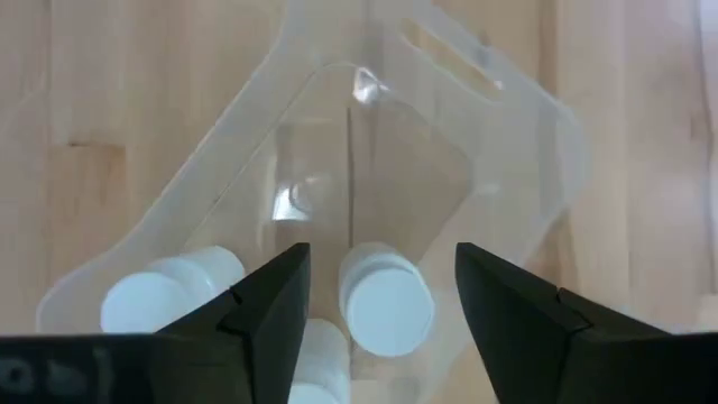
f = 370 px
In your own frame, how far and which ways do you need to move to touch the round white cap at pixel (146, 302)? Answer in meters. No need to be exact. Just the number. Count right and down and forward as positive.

[-0.09, 0.03, 0.02]

